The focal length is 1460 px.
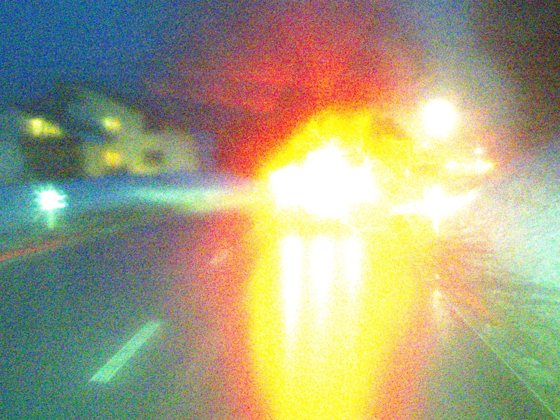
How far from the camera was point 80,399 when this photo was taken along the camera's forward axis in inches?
380

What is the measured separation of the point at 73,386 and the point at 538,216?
1821cm

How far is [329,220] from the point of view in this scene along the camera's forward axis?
32.4 m

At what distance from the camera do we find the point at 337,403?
9.55 meters

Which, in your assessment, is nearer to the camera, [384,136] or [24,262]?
[24,262]

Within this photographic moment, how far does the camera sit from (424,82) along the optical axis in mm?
31084

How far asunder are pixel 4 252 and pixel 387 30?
38.5 feet

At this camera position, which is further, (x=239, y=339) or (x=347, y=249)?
(x=347, y=249)

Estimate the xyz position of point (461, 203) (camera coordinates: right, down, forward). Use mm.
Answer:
(3640, -139, 29194)

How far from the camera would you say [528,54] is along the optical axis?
1206 inches

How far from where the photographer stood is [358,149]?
102ft

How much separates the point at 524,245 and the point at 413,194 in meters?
7.27

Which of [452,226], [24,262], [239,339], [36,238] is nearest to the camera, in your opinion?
[239,339]

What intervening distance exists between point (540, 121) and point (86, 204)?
380 inches

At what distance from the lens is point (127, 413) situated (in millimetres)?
9244

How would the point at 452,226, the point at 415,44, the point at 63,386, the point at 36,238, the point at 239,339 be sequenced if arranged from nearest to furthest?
1. the point at 63,386
2. the point at 239,339
3. the point at 36,238
4. the point at 452,226
5. the point at 415,44

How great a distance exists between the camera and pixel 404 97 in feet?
103

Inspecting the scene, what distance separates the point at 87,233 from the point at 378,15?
7647 mm

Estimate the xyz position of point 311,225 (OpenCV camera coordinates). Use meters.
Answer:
(0.70, 0.34, 32.48)

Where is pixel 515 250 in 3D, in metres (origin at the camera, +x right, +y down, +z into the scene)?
(3.90, 0.66, 24.13)

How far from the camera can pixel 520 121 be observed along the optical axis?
30.8 meters

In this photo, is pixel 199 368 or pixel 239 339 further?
pixel 239 339

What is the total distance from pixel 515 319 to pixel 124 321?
374 cm
